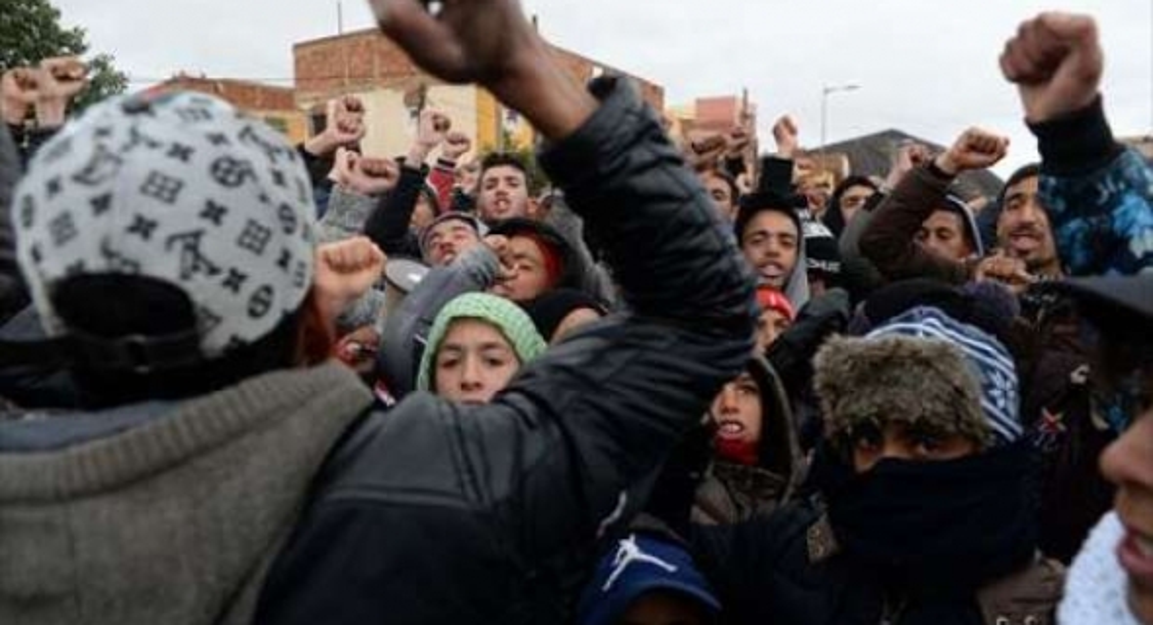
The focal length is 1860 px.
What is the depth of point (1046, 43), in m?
1.645
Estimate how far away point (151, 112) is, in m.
1.411
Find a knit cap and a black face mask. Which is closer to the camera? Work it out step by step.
Knit cap: pixel (174, 211), depth ≈ 138.2 cm
Black face mask: pixel (935, 516), depth ≈ 196.3 cm
Compare the depths: 138.2 < 196.3
Answer: knit cap
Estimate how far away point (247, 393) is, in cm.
141.7
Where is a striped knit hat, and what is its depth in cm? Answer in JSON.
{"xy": [921, 377], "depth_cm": 206.2}
